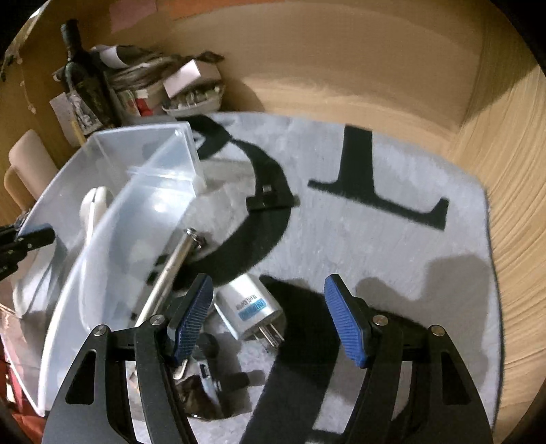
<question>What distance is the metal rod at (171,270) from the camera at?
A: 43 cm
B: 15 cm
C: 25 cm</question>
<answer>B</answer>
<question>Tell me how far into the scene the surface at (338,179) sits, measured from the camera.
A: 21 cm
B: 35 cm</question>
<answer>A</answer>
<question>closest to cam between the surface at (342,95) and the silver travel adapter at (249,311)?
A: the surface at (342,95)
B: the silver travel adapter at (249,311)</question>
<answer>B</answer>
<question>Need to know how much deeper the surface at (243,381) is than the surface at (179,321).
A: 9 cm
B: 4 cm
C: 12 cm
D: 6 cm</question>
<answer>B</answer>
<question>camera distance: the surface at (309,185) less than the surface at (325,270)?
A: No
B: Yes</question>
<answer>A</answer>
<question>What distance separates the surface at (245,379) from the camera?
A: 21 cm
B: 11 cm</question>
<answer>B</answer>
